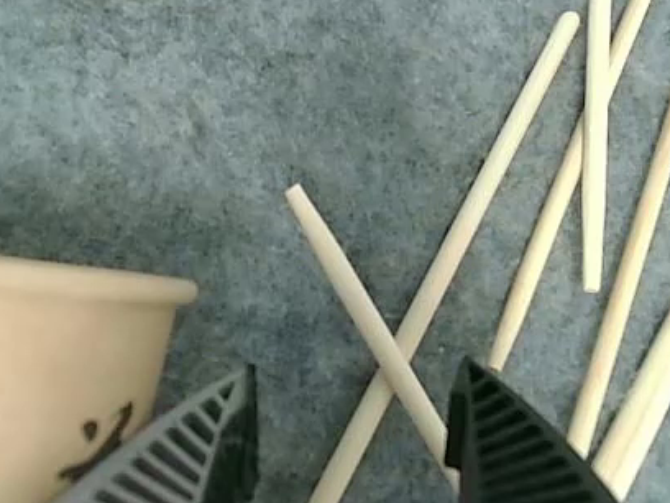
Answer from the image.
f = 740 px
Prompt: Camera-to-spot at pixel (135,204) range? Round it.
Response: 6 in.

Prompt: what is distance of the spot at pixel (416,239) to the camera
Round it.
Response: 7 in.

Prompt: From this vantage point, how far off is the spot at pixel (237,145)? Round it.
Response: 6 in.

